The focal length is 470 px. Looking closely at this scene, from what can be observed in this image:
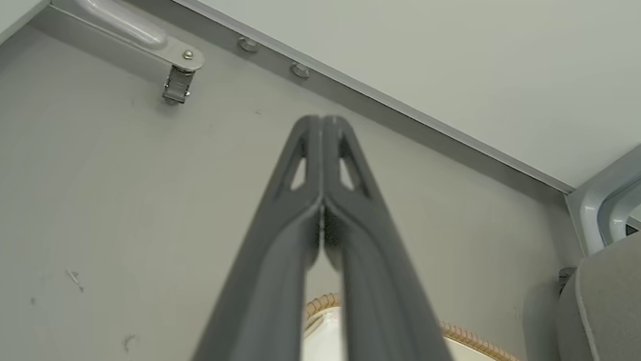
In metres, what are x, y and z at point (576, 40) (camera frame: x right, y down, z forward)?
(0.353, -0.192, 0.629)

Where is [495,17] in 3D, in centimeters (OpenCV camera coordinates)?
(24.2, -22.3, 62.5)

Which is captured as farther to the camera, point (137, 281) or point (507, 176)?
point (507, 176)

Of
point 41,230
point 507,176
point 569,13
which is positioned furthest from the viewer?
point 507,176

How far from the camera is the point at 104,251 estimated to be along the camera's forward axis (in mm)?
456

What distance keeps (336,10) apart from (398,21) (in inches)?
3.51

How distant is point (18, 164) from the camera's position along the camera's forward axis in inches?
18.01

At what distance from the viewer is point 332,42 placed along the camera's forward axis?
695 millimetres

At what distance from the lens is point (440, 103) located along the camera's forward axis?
0.74 metres

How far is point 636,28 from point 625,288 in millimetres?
337

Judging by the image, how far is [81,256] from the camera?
17.45 inches

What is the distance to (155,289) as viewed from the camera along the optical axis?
1.508 feet

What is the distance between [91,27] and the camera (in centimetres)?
58.3

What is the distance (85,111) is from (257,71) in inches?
10.44

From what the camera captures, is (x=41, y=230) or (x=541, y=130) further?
(x=541, y=130)

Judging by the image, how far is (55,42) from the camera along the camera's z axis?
546mm

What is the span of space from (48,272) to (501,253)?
0.61 metres

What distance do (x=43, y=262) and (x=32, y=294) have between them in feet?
0.10

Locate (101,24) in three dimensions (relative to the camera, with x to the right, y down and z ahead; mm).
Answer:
(-265, -189, 543)

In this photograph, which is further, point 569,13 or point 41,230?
point 569,13

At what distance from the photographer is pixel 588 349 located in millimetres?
598

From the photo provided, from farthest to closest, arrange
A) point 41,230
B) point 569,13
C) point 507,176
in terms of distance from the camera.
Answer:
1. point 507,176
2. point 569,13
3. point 41,230

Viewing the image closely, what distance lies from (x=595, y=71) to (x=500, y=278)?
12.86 inches
